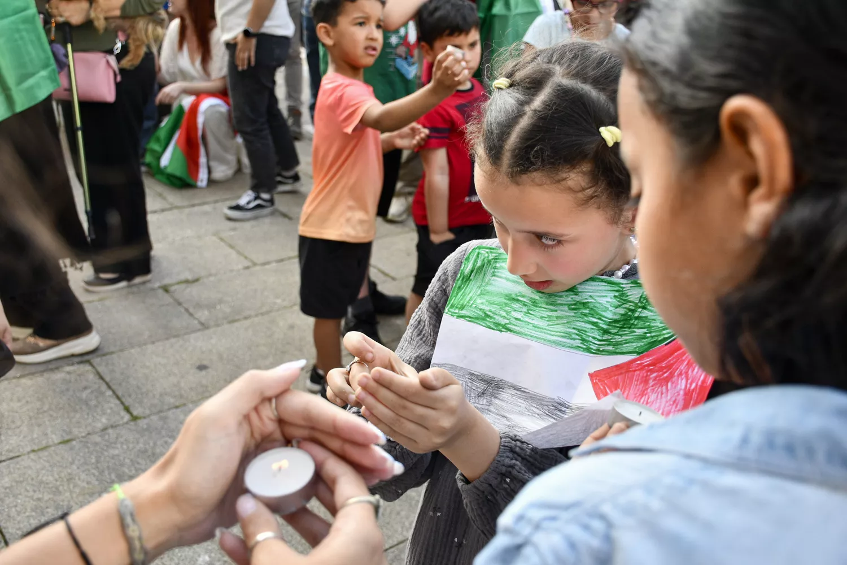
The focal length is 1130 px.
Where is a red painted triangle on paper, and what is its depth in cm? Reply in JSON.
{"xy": [656, 379], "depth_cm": 106.2}
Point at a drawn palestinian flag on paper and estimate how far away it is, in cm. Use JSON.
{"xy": [559, 346], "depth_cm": 108.3}
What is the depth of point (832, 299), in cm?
74.7
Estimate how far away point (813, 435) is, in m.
0.743
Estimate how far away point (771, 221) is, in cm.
75.6
